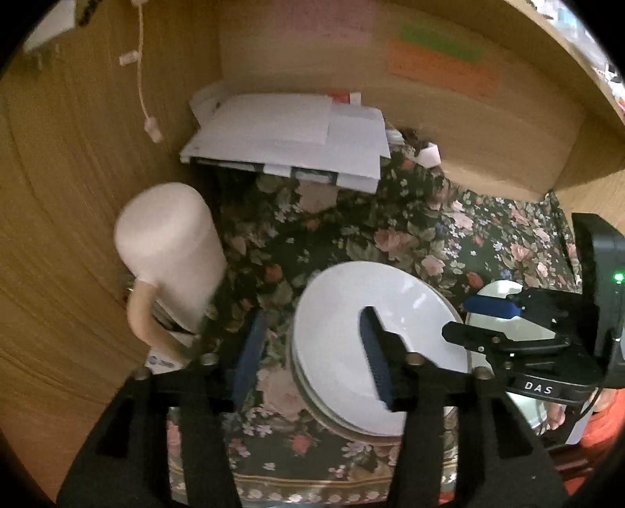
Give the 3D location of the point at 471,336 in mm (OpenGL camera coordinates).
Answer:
(117, -62, -141)

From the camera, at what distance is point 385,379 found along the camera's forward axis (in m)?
0.071

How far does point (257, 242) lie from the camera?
11.97 inches

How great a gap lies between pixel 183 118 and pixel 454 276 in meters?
0.393

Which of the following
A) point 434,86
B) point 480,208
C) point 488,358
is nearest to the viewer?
point 488,358

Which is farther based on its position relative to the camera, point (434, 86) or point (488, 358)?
point (434, 86)

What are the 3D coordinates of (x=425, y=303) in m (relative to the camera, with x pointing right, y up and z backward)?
(0.103, -0.047, -0.198)

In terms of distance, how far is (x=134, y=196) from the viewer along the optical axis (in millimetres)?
160

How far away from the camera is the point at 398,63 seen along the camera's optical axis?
0.270 metres

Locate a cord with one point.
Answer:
(139,78)

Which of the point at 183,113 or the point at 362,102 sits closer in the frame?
the point at 183,113

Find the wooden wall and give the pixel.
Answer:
(58, 234)

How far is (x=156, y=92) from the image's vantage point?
152 mm

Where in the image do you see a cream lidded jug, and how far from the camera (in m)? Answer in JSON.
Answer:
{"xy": [168, 257], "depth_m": 0.140}

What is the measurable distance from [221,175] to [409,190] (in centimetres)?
25.9

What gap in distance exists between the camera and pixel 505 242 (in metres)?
0.336

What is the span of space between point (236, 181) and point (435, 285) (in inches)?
11.13

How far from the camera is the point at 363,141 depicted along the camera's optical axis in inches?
9.04

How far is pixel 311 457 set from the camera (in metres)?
0.155
